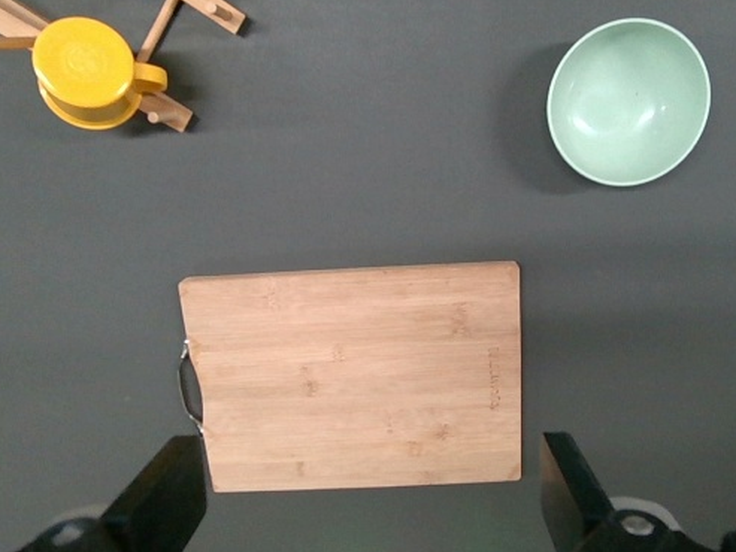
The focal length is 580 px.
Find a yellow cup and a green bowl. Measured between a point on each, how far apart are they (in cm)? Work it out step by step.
Yellow cup: pixel (88, 70), depth ≈ 42.4 cm
Green bowl: pixel (629, 103), depth ≈ 51.3 cm
Gap in the image plane ≈ 43.2 cm
Depth gap = 51.3 - 42.4 = 8.9 cm
Total distance = √(gap in the image plane² + depth gap²) = √(43.2² + 8.9²) = 44.1 cm
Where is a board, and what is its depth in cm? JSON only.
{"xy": [351, 375], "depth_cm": 58.1}
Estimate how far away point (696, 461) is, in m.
0.618
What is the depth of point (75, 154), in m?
0.543
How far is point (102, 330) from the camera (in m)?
0.587
